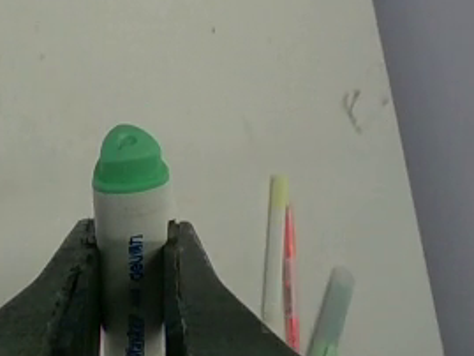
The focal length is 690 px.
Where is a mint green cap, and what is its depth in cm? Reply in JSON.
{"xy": [131, 168], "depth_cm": 11.8}
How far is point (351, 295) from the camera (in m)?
0.633
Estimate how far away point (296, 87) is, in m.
0.657
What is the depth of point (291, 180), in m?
0.619
